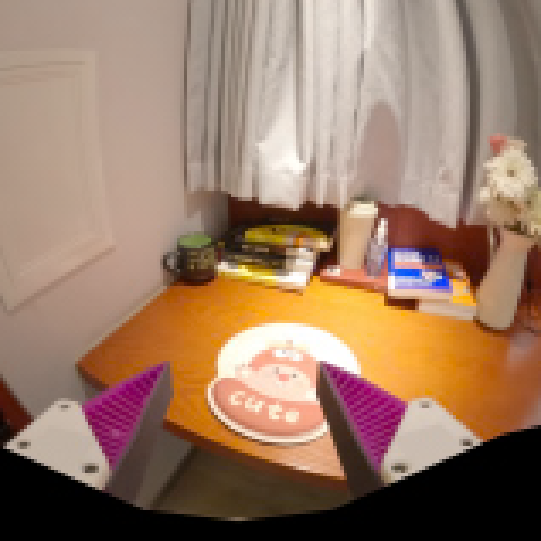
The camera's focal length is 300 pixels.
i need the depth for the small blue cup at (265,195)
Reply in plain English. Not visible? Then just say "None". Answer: None
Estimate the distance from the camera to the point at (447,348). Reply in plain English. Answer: It's about 19.0 inches away.
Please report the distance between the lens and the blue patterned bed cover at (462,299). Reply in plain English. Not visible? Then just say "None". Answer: None
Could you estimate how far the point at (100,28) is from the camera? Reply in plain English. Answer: Roughly 12.0 inches from the viewpoint.
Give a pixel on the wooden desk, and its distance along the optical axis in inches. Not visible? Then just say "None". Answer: (182,338), 20.2 inches
